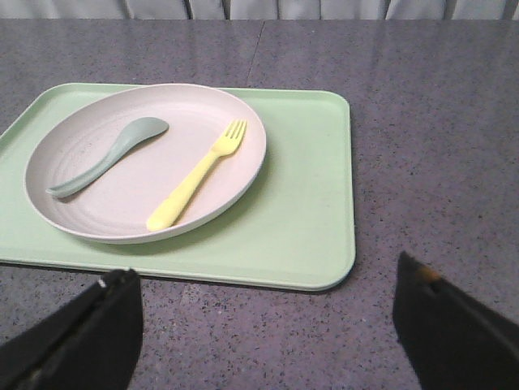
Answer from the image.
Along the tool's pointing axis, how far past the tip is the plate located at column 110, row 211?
Looks like 235 mm.
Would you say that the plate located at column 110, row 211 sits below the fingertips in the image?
No.
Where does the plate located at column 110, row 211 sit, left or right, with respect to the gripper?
left
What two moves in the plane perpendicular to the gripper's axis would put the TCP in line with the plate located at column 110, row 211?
The gripper should go 138 mm left and 80 mm down.
